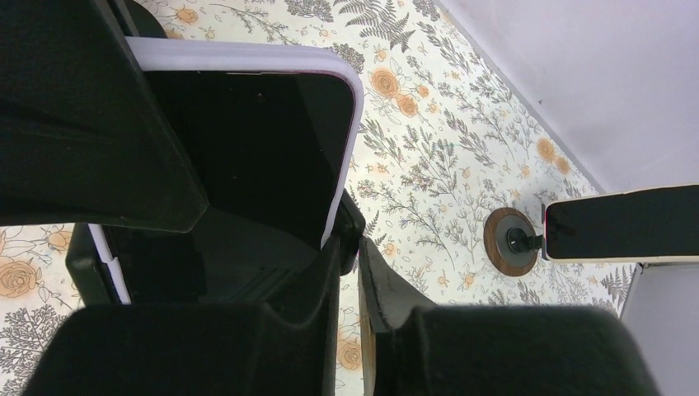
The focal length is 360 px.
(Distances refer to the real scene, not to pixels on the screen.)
Between pixel (89, 278) and pixel (152, 129), the distance is 5.9 cm.
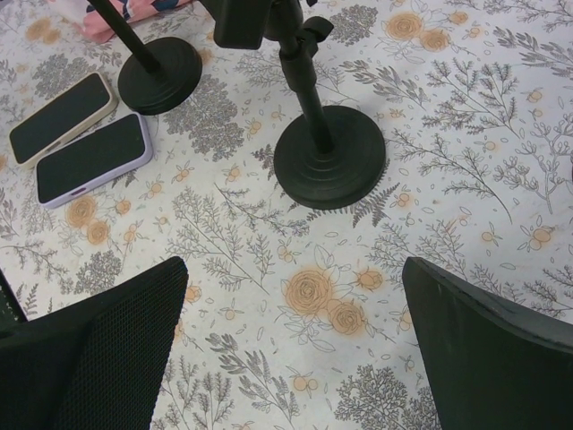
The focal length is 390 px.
Between pixel (422, 192) and pixel (118, 140), the distance is 34.9 cm.
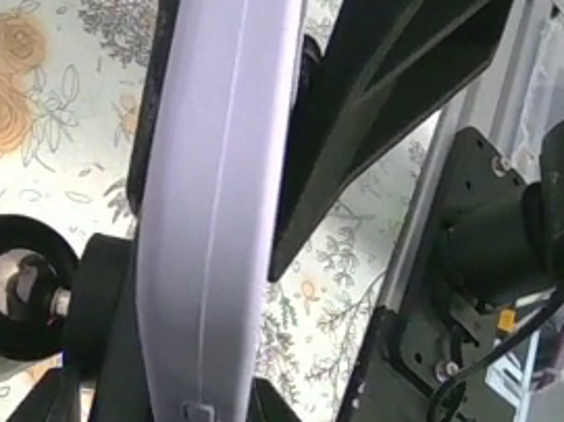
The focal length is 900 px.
Between pixel (560, 142) and pixel (132, 19), the distance is 23.7 cm.
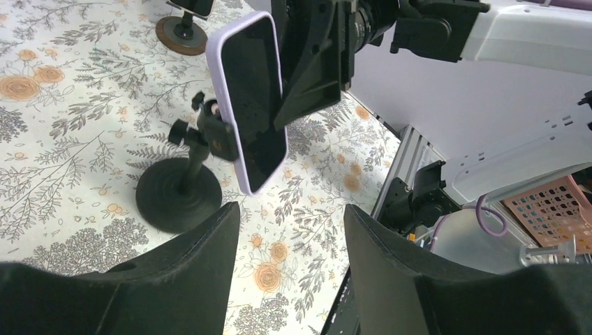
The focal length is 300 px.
Between pixel (129, 160) and pixel (73, 82), the distance is 14.3 cm.
